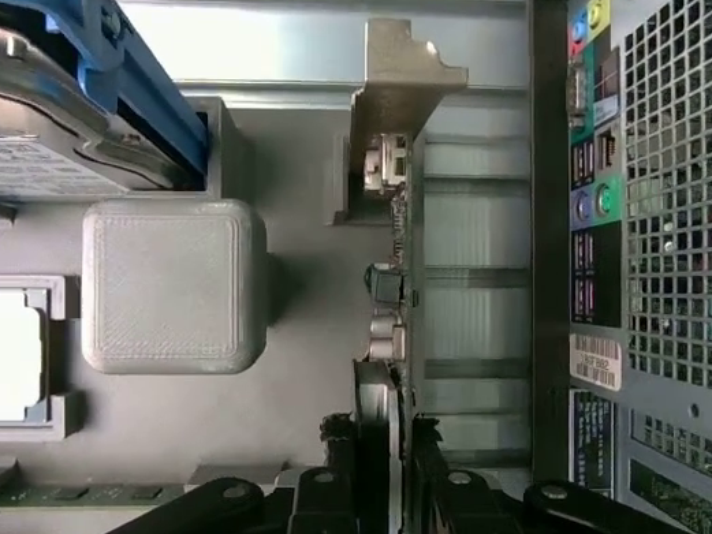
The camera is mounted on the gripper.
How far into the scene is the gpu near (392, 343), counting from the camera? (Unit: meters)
In this image, the depth of the gpu near (392, 343) is roughly 0.152 meters.
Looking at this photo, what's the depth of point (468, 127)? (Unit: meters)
From the viewpoint of this photo, point (468, 127) is 0.233 meters away.
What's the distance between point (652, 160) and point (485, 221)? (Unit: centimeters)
The segment joining point (652, 160) and point (485, 221) has a length of 7.7 centimeters.
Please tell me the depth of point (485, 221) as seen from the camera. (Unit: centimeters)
From the lens, point (485, 221) is about 23.2 centimeters away.
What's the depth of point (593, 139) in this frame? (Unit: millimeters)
Along the camera's viewing axis, point (593, 139) is 199 millimeters out.
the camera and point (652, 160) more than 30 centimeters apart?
No
